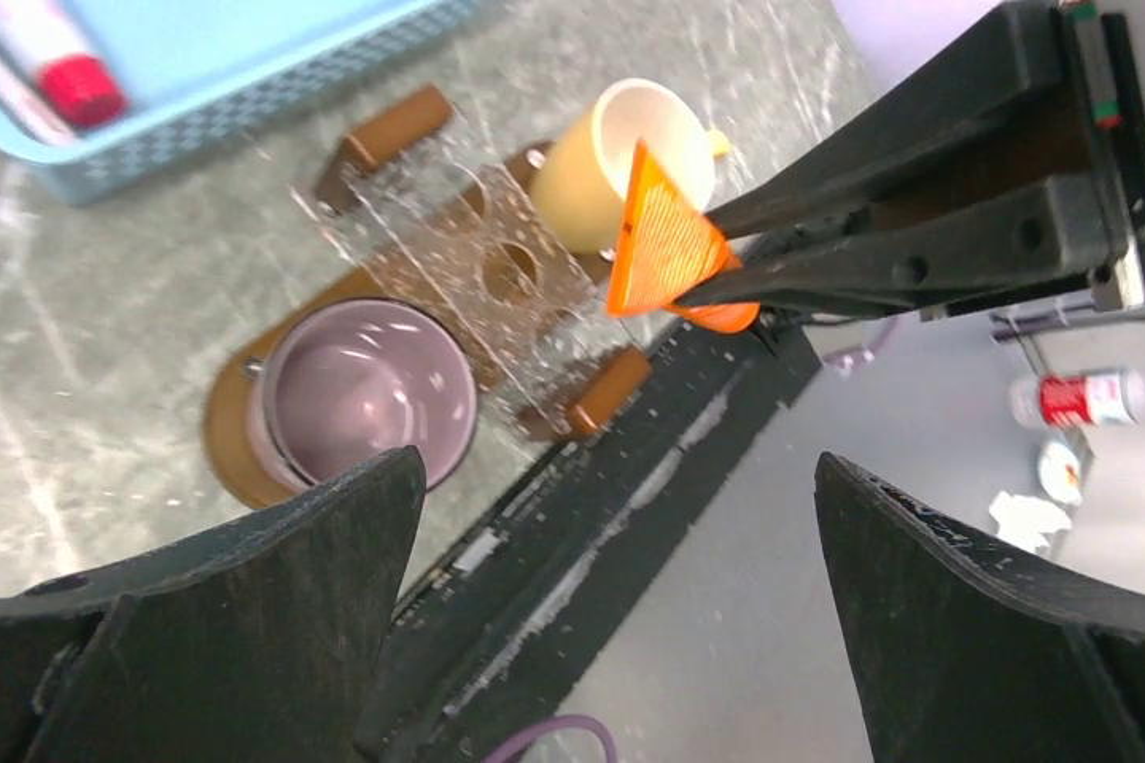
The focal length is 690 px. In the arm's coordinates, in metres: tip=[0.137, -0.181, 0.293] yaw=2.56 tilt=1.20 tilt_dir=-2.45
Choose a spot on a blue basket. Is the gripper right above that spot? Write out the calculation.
Blue basket: at (217, 62)
Where the gripper would land: (325, 503)
Error right in the picture ≈ -0.081 m
Error up in the picture ≈ 0.232 m
Picture right, in the arm's axes = (cos(yaw), sin(yaw)) = (cos(2.56), sin(2.56)) = (-0.836, 0.549)
Picture up, in the arm's axes = (-sin(yaw), cos(yaw)) = (-0.549, -0.836)
Move = error right · picture right + error up · picture up = -0.081 · (-0.836, 0.549) + 0.232 · (-0.549, -0.836) = (-0.060, -0.238) m
Goal = tip + move = (0.137, -0.181) + (-0.060, -0.238) = (0.077, -0.419) m
Length of the move = √((-0.060)² + (-0.238)²) = 0.245 m
Lined up (within 0.02 m)? 0.245 ≥ 0.02, so no
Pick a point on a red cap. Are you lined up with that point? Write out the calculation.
Red cap: at (81, 91)
Where the gripper would land: (325, 503)
Error right in the picture ≈ -0.128 m
Error up in the picture ≈ 0.179 m
Picture right, in the arm's axes = (cos(yaw), sin(yaw)) = (cos(2.56), sin(2.56)) = (-0.836, 0.549)
Picture up, in the arm's axes = (-sin(yaw), cos(yaw)) = (-0.549, -0.836)
Move = error right · picture right + error up · picture up = -0.128 · (-0.836, 0.549) + 0.179 · (-0.549, -0.836) = (0.009, -0.220) m
Goal = tip + move = (0.137, -0.181) + (0.009, -0.220) = (0.146, -0.401) m
Length of the move = √(0.009² + (-0.220)²) = 0.220 m
Lined up (within 0.02 m)? 0.220 ≥ 0.02, so no
